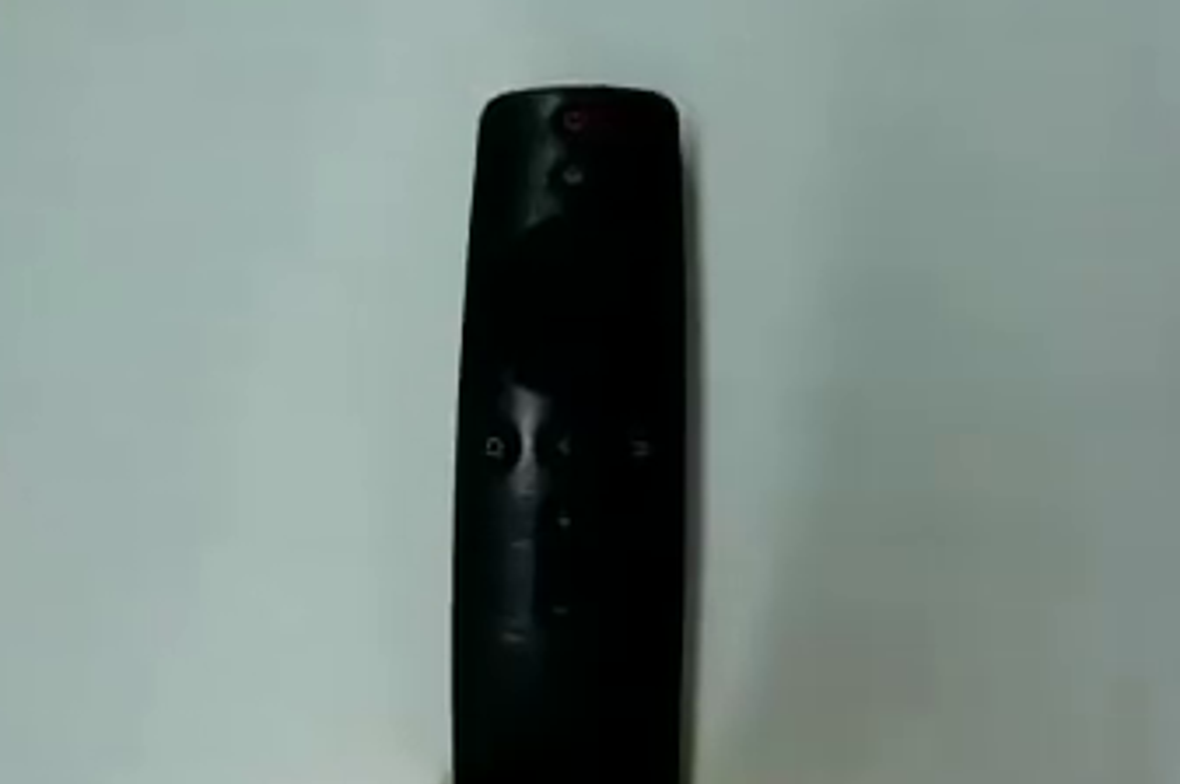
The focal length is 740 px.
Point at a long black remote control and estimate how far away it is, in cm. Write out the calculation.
Location: (579, 309)
Endpoints: (458, 510), (686, 514)
Apparent span = sqrt((686 - 458)^2 + (514 - 510)^2) = 228 px
True span ≈ 3.6 cm
Depth = focal length * true span / apparent span = 740 * 3.6 / 228 = 11.7 cm
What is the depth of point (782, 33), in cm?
13.8
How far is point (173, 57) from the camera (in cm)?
14.7
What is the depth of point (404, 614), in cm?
12.8
